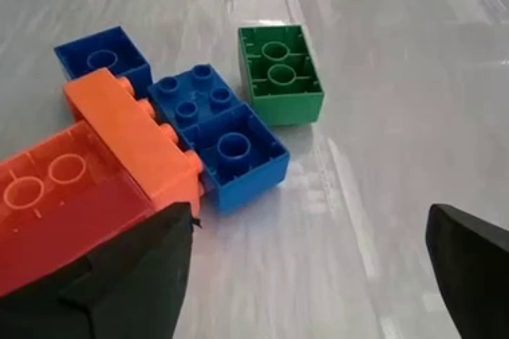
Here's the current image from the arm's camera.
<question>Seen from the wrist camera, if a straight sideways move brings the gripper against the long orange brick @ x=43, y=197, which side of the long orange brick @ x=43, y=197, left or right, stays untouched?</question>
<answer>Left</answer>
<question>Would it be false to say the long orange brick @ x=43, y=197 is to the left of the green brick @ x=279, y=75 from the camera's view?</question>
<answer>No</answer>
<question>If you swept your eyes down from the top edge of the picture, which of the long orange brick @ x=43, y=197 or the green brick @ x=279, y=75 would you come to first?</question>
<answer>The green brick</answer>
